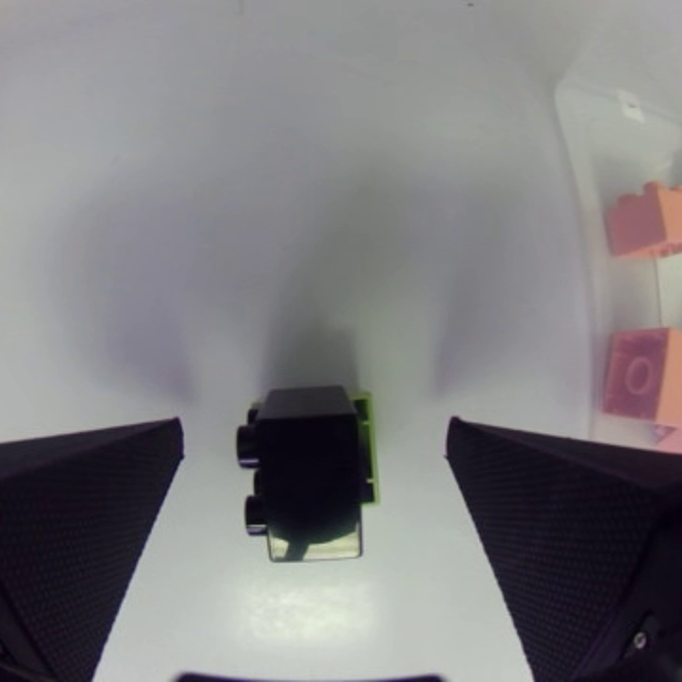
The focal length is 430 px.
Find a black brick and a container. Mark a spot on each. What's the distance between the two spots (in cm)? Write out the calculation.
Black brick: pixel (305, 474), depth ≈ 7.8 cm
Container: pixel (588, 110), depth ≈ 14.8 cm
Difference in the image plane ≈ 17.2 cm
Depth difference = 14.8 - 7.8 = 7.0 cm
Total distance = √(difference in the image plane² + depth difference²) = √(17.2² + 7.0²) = 18.6 cm
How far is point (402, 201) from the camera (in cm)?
14.0
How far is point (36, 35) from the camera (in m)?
0.14
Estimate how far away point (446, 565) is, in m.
0.13
